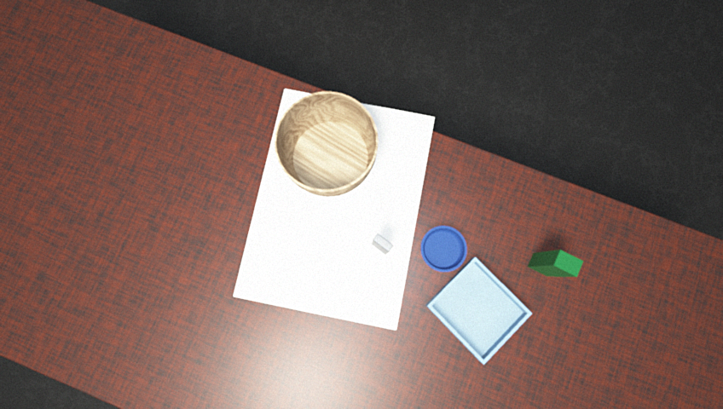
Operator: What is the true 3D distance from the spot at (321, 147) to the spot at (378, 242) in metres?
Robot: 0.202
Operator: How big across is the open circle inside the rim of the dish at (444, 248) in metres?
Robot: 0.065
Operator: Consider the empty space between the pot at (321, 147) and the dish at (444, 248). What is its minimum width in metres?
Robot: 0.127
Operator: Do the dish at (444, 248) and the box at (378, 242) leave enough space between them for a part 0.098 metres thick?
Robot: nope
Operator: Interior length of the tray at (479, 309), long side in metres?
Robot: 0.108
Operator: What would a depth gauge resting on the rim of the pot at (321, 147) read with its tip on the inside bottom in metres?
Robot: 0.085
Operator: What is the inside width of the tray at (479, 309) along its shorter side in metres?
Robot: 0.096
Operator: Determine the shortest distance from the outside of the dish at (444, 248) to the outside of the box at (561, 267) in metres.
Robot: 0.101
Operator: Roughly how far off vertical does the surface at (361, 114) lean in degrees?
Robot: 3
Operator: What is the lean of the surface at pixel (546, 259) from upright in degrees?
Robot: 0
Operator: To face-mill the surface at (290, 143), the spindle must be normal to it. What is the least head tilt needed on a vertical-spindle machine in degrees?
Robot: 77
